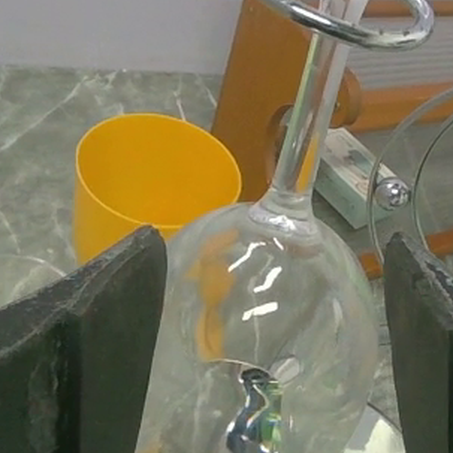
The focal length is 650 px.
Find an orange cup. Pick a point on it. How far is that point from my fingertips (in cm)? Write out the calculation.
Where the fingertips would meet: at (273, 243), depth ≈ 14.9 cm
Orange cup: at (159, 174), depth ≈ 36.5 cm
Forward = object depth - fingertip depth = 36.5 - 14.9 = 21.6 cm
Right of the fingertips ≈ -7.4 cm
Down from the fingertips ≈ -1.3 cm
Straight-line distance = sqrt(forward^2 + right^2 + down^2) = sqrt(21.6^2 + (-7.4)^2 + (-1.3)^2) = 22.9 cm
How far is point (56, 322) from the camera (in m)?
0.09
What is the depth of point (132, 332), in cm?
11.9
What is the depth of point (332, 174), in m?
0.55
